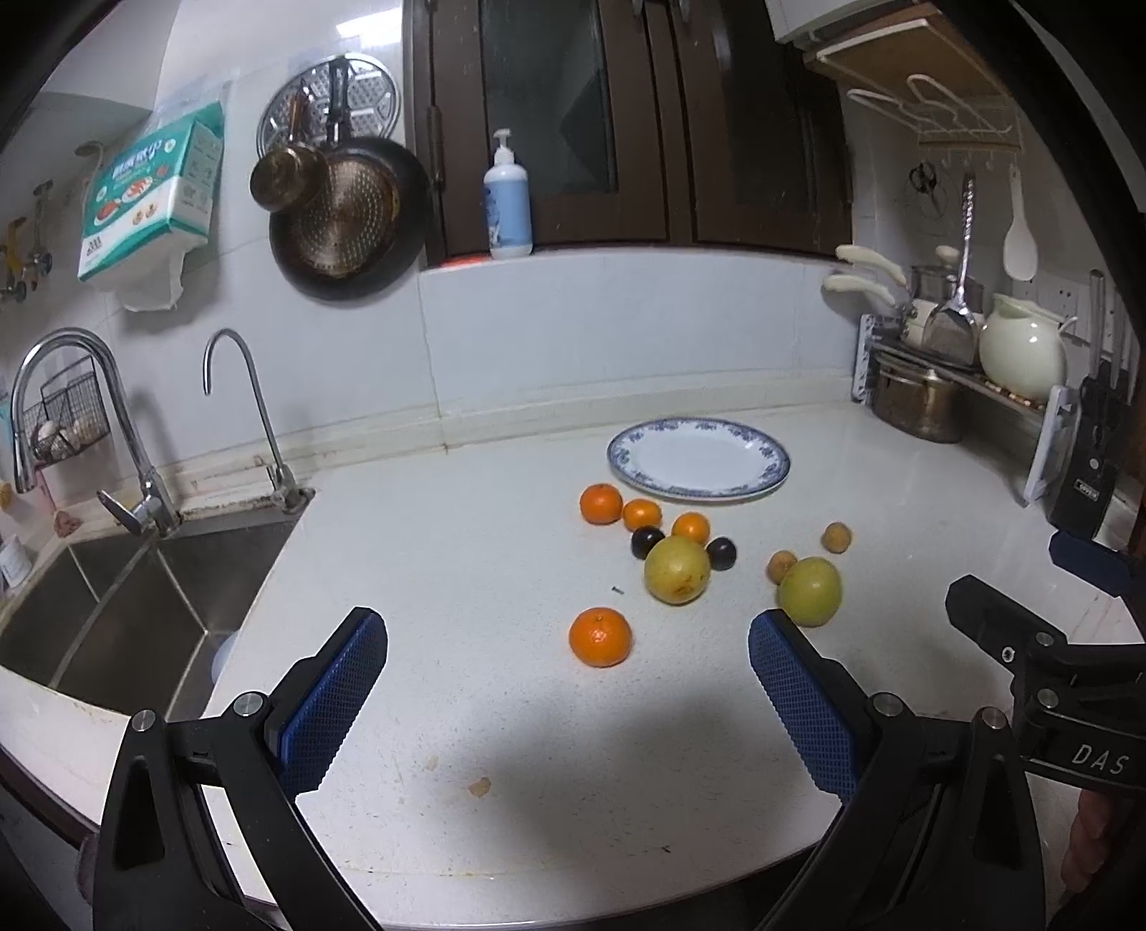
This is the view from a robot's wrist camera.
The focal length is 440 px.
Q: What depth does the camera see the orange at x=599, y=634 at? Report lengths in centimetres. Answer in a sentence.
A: Measured from the camera, the orange at x=599, y=634 is 25.5 cm away.
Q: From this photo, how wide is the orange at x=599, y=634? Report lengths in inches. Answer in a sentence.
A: The breadth of the orange at x=599, y=634 is about 1.5 in.
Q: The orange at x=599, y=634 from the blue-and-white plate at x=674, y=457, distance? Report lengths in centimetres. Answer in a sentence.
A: The Euclidean distance from the orange at x=599, y=634 to the blue-and-white plate at x=674, y=457 measures 30.9 cm.
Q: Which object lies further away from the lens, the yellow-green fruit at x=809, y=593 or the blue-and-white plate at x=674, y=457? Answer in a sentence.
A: Given the yellow-green fruit at x=809, y=593 and the blue-and-white plate at x=674, y=457, the farther one from the lens is the blue-and-white plate.
